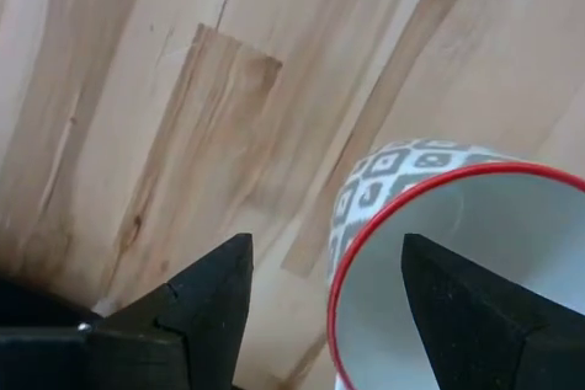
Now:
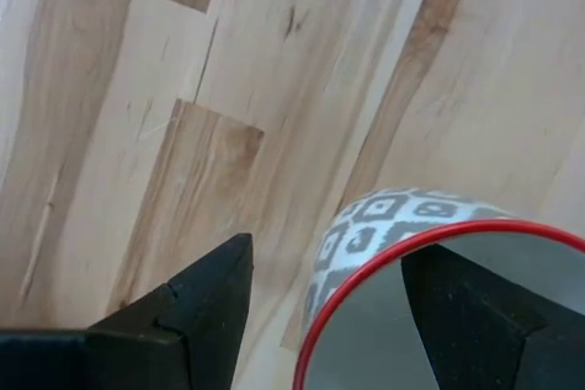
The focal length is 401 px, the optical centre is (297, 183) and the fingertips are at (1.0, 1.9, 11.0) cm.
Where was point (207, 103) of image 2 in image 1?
[229, 31]
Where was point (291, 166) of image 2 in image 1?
[305, 99]
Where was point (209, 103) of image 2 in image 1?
[231, 31]
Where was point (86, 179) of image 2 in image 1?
[107, 97]
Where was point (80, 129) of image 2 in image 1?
[103, 47]
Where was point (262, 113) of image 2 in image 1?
[282, 45]
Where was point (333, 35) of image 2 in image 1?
out of view
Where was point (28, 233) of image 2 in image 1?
[50, 145]
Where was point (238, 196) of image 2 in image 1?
[253, 124]
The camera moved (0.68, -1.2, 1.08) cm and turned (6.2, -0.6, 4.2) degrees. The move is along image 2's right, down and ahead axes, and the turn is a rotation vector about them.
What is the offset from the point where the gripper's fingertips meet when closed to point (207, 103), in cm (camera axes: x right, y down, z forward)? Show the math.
Same point in image 1: (229, 31)
Lens distortion: small
Without the rotation = (229, 31) rotated by (-6.2, 0.6, -4.2) degrees = (226, 84)
Parallax in x = 226 - 207 = 19 px
Pixels from centre = 226 - 297 = -71 px
Depth = (focal length * move right - pixels from centre * move ahead) / parallax = (401 * 0.68 - (-71) * 1.08) / 19 = (272.68 - (-76.68)) / 19 = 349.36 / 19 = 18.4 cm
Right of the camera = (x - centre x) * depth / focal length = (207 - 297) * 18.4 / 401 = -4.1 cm
Down from the camera = (y - centre y) * depth / focal length = (103 - 183) * 18.4 / 401 = -3.7 cm
From the fingertips = (right, down, depth) - fingertips = (-4.1, -3.7, 18.4) - (1.0, 1.9, 11.0) = (-5.1, -5.6, 7.4) cm
Between the fingers? no
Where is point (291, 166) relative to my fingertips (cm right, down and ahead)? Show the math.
Same point in image 1: (305, 99)
Lens distortion: small
Without the rotation = (305, 99) rotated by (-6.2, 0.6, -4.2) degrees = (305, 143)
Parallax in y = 143 - 166 = -23 px
Pixels from centre = 143 - 183 = -40 px
Depth = (focal length * move down - pixels from centre * move ahead) / parallax = (401 * (-1.2) - (-40) * 1.08) / (-23) = (-481.2 - (-43.2)) / (-23) = -438 / (-23) = 19.0 cm
Right of the camera = (x - centre x) * depth / focal length = (291 - 297) * 19.0 / 401 = -0.3 cm
Down from the camera = (y - centre y) * depth / focal length = (166 - 183) * 19.0 / 401 = -0.8 cm
From the fingertips = (right, down, depth) - fingertips = (-0.3, -0.8, 19.0) - (1.0, 1.9, 11.0) = (-1.3, -2.7, 8.0) cm
Between the fingers? no
